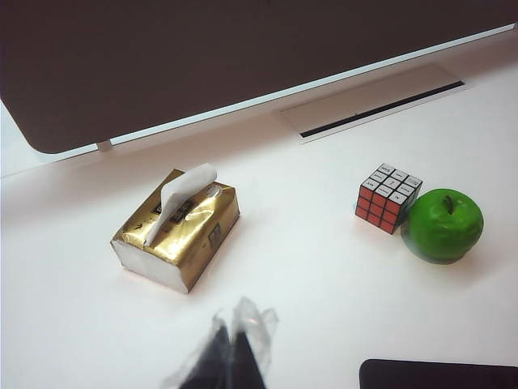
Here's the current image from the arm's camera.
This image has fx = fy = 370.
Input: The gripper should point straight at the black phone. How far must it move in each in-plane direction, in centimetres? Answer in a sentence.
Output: I'd say 11.7 cm to the right and 24.6 cm down.
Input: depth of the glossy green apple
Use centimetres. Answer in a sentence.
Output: That's 41.5 cm.
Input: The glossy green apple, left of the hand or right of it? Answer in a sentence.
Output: For the glossy green apple, it's right.
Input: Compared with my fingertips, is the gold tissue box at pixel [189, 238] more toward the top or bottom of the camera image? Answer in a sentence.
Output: The gold tissue box at pixel [189, 238] is nearer the top of the camera image than the fingertips.
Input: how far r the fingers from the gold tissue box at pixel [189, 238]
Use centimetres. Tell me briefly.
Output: Roughly 33.8 cm.
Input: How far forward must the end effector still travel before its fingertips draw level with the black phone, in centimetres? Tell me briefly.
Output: 16.7 cm in the pointing direction.
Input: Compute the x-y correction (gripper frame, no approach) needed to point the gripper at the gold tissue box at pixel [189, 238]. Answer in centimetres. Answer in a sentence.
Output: The alignment correction needed for the gold tissue box at pixel [189, 238] in gripper coordinates is 8.1 cm to the left and 16.9 cm down.
